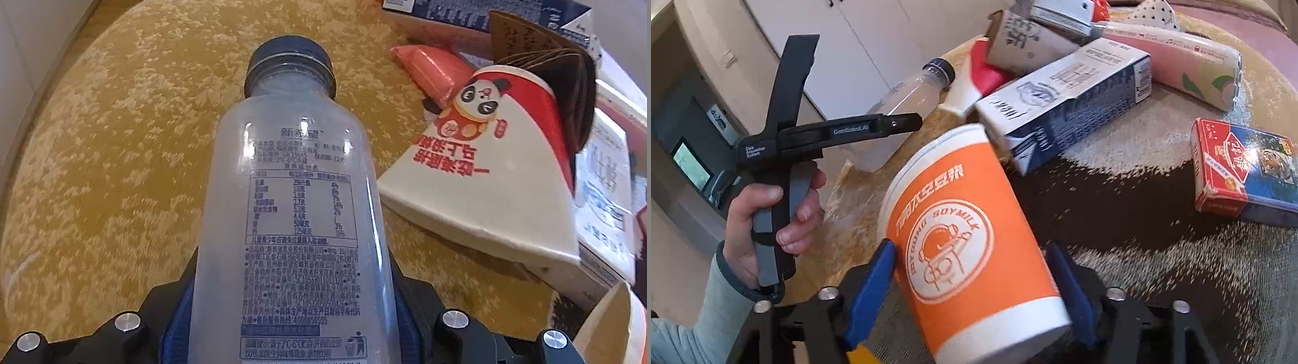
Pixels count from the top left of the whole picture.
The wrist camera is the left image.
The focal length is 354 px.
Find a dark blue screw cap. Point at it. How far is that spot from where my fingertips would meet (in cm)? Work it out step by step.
Where the fingertips would meet: at (293, 256), depth ≈ 13.1 cm
Dark blue screw cap: at (291, 65), depth ≈ 14.5 cm
Forward = object depth − fingertip depth = 14.5 − 13.1 = 1.4 cm
Right of the fingertips ≈ -0.1 cm
Down from the fingertips ≈ -7.7 cm
Distance = √(forward² + right² + down²) = √(1.4² + (-0.1)² + (-7.7)²) = 7.8 cm
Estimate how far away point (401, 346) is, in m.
0.079
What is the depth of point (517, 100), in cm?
12.8
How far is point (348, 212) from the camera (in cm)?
9.9
